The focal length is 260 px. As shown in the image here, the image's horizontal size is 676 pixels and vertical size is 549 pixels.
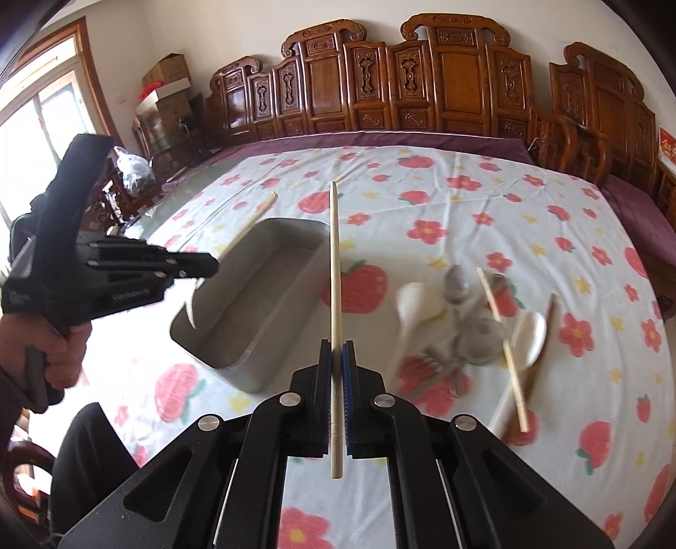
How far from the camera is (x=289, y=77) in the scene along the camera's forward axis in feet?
3.742

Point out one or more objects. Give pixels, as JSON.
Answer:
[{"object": "chopstick", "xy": [335, 320]}]

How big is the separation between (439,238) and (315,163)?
1.357 feet

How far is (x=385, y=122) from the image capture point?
3.588 ft

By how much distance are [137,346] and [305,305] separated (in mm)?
283

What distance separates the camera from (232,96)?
4.428 ft

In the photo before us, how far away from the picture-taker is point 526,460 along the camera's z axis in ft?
0.437

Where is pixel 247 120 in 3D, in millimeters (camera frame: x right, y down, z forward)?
(-598, -1107, 1420)

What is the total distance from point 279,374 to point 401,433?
0.200 m

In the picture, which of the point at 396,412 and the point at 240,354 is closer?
the point at 396,412

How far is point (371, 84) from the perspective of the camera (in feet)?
3.283

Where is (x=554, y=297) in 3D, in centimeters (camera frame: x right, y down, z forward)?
(25.8, 1.5, 22.7)

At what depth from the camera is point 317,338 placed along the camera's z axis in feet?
0.868

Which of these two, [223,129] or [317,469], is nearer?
[317,469]

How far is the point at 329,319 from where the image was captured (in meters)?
0.279

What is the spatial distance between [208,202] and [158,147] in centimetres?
153.3

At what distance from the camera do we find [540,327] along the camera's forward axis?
0.636 ft

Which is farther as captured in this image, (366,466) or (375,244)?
(375,244)
